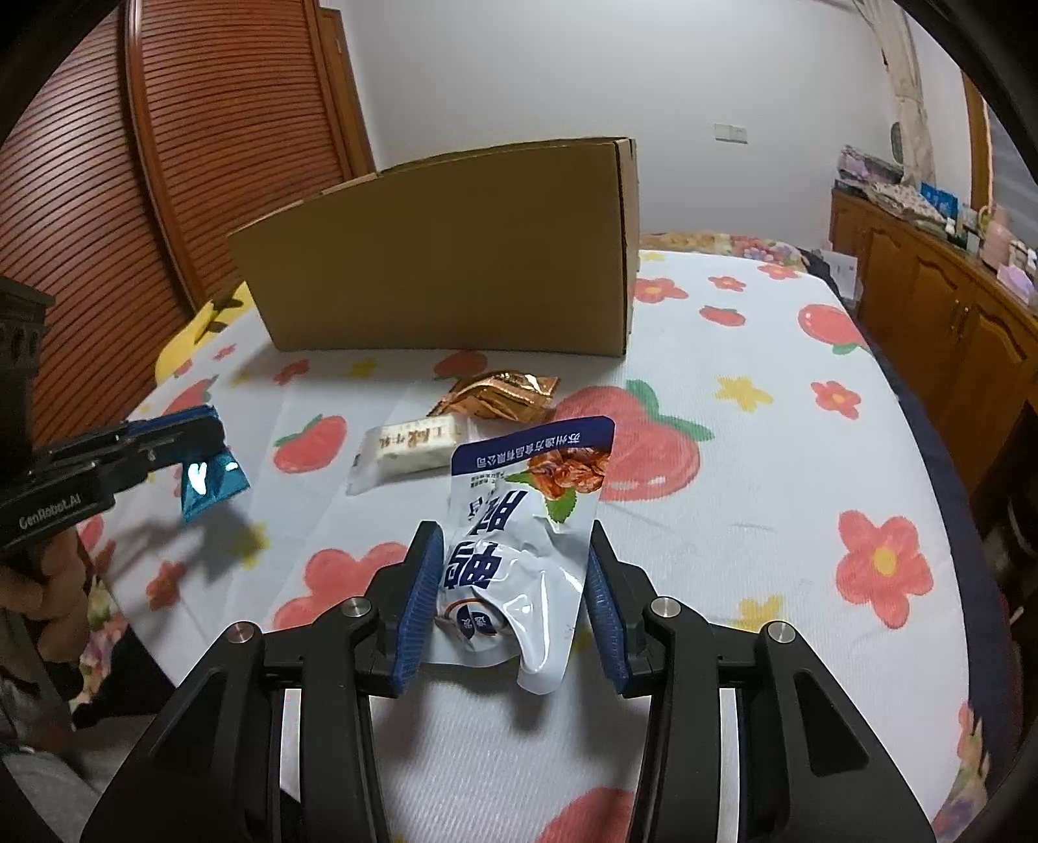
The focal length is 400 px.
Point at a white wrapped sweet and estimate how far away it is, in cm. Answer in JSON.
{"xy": [416, 444], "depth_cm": 17.3}
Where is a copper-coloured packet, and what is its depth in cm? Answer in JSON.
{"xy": [500, 395], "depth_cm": 18.7}
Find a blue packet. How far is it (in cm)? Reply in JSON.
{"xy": [211, 483], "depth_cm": 14.2}
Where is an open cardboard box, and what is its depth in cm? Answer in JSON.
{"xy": [448, 259], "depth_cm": 21.1}
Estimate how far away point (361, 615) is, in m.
0.073
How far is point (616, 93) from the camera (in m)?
1.364
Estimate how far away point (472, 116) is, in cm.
162.2
